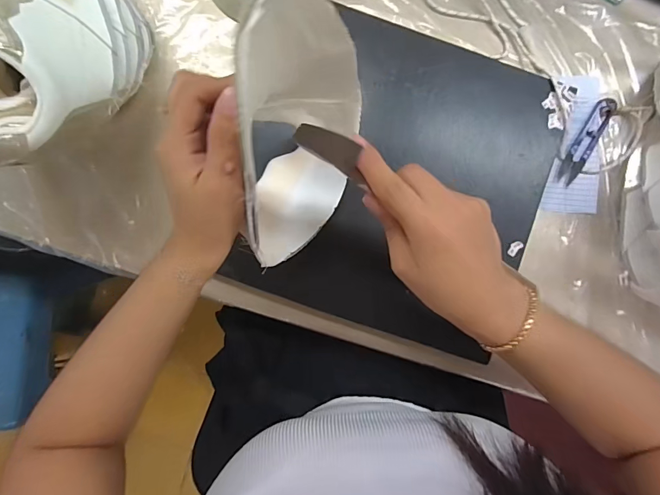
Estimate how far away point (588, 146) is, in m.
0.419
